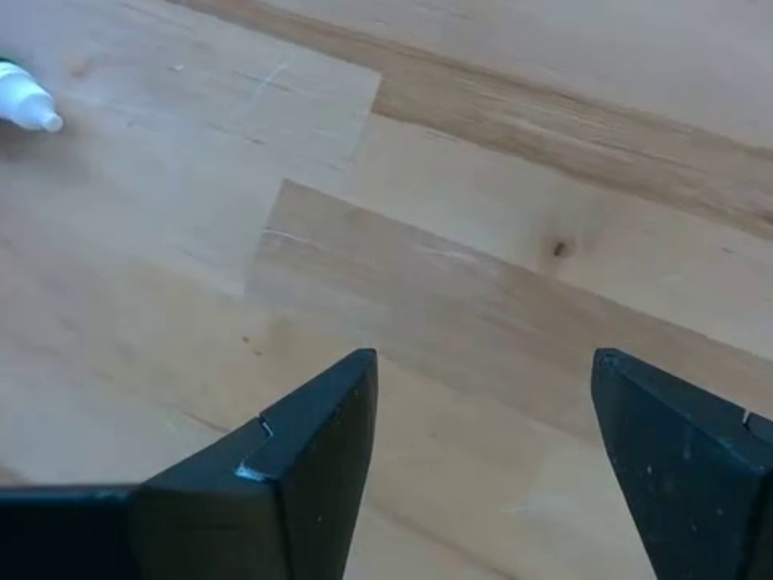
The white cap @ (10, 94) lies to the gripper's left.
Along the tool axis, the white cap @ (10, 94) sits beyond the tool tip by 89 mm.
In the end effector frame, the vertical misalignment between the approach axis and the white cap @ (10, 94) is 56 mm up.
